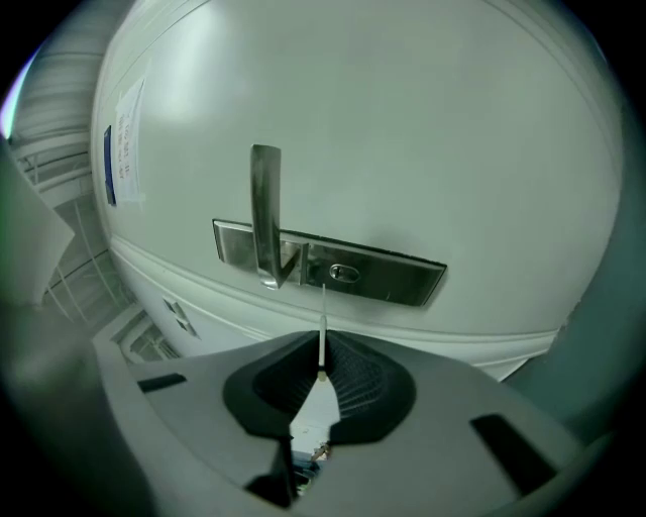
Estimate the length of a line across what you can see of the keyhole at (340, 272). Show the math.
Actual span ≈ 4.0 cm
Edge pixels: (329, 270), (359, 277)
Span in the image = √((359 − 329)² + (277 − 270)²) = 31 px
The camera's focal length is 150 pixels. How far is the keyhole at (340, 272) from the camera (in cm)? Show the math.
Depth = focal length × actual span / span in the image = 150 × 4.0 / 31 = 19.4 cm
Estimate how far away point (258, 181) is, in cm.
9.1
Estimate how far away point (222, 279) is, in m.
0.257
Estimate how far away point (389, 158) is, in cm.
13.3
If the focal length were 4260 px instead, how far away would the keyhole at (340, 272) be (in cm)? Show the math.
Depth = focal length × actual span / span in the image = 4260 × 4.0 / 31 = 549.7 cm
